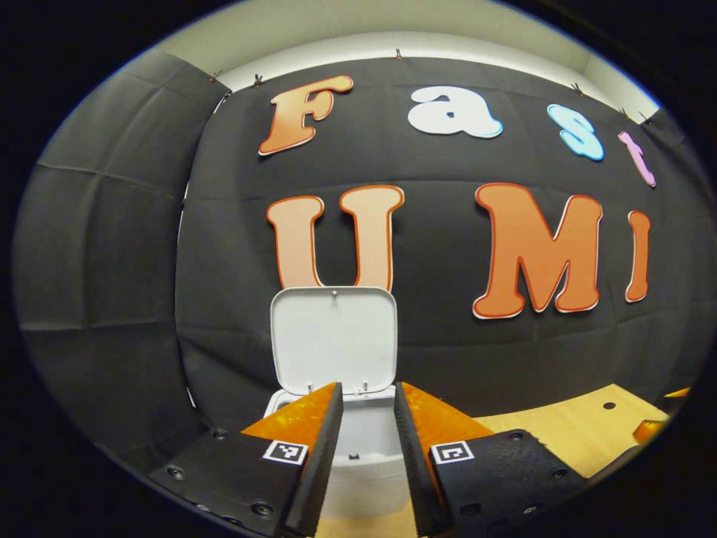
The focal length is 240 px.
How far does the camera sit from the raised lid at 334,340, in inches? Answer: 13.8 in
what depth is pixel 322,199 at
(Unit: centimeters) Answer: 53.0 cm
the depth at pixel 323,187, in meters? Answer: 0.531 m
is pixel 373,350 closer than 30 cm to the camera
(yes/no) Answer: No
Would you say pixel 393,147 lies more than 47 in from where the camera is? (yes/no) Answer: No
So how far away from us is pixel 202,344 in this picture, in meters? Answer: 0.532 m
